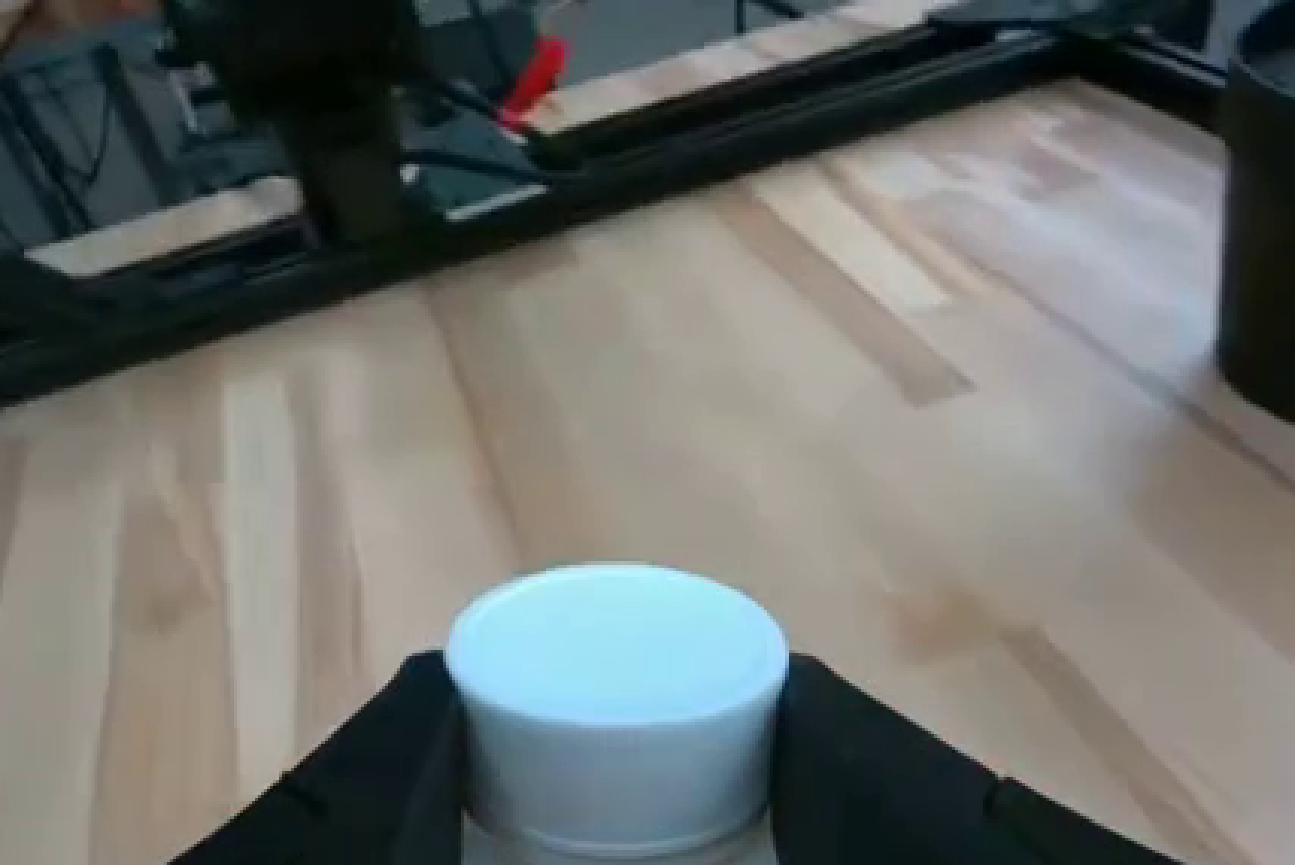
Question: From this photo, how wide is the white cap in inches?
Answer: about 1.1 inches

